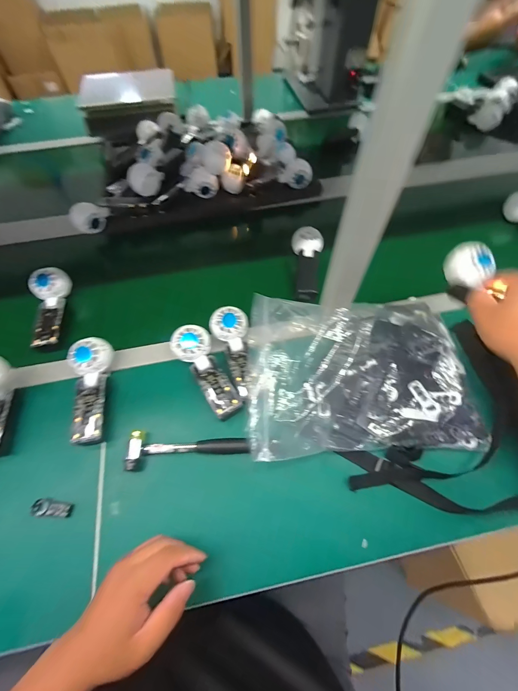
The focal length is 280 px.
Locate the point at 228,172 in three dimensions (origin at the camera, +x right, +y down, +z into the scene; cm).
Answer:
(-7.5, -42.1, 67.8)

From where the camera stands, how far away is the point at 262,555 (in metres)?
0.417

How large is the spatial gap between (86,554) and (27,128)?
153.8 centimetres

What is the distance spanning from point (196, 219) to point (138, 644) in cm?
80.7

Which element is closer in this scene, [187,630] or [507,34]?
[187,630]

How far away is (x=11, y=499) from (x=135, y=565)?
24.3 centimetres

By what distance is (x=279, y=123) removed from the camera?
83.6 centimetres

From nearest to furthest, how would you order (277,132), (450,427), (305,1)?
(450,427)
(277,132)
(305,1)

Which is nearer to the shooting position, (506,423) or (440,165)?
(506,423)

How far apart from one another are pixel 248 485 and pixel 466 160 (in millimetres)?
1322

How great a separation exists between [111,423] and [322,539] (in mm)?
378

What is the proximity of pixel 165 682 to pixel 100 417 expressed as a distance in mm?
317

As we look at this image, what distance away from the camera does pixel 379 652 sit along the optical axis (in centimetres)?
82.7

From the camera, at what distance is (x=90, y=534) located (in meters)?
0.390

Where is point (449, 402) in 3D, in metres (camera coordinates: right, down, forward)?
(0.294, 0.089, 0.430)

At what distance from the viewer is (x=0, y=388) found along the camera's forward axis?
44.4cm

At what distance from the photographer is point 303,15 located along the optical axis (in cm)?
91.0

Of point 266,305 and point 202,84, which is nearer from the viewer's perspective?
point 266,305

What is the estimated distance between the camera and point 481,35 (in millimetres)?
1047

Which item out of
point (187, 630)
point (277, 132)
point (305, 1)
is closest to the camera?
point (187, 630)

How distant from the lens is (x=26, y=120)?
109.9 centimetres

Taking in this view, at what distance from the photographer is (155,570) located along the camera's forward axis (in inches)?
11.75

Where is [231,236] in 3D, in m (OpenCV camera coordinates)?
(-0.083, -0.331, 0.846)
